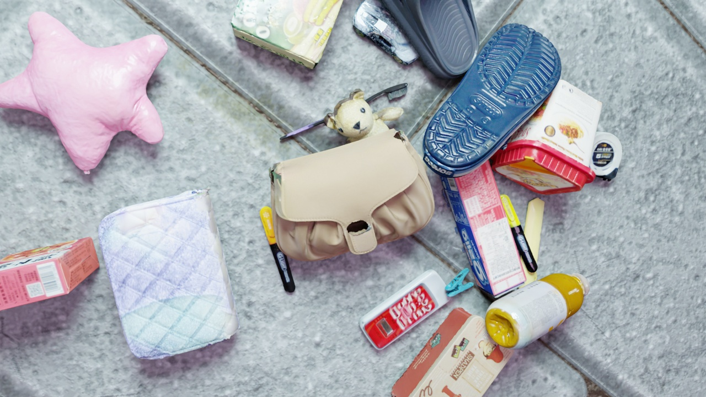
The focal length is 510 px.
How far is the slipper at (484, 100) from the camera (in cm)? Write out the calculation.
Opposite edges: (543, 36), (439, 175)
Actual size across the view ≈ 22.6 cm
Apparent size = √((543 - 439)² + (175 - 36)²) = 174 px
Depth = focal length × actual size / apparent size = 510 × 22.6 / 174 = 66.2 cm
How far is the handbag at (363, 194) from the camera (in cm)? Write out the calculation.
Opposite edges: (273, 227), (429, 181)
Actual size across the view ≈ 20.1 cm
Apparent size = √((429 - 273)² + (227 - 181)²) = 163 px
Depth = focal length × actual size / apparent size = 510 × 20.1 / 163 = 62.9 cm
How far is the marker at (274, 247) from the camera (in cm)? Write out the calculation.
Opposite edges: (263, 207), (291, 292)
Actual size across the view ≈ 12.1 cm
Apparent size = √((291 - 263)² + (292 - 207)²) = 89 px
Depth = focal length × actual size / apparent size = 510 × 12.1 / 89 = 69.3 cm
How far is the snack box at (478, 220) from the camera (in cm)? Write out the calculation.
Opposite edges: (465, 174), (505, 293)
Actual size across the view ≈ 17.5 cm
Apparent size = √((505 - 465)² + (293 - 174)²) = 126 px
Depth = focal length × actual size / apparent size = 510 × 17.5 / 126 = 70.8 cm
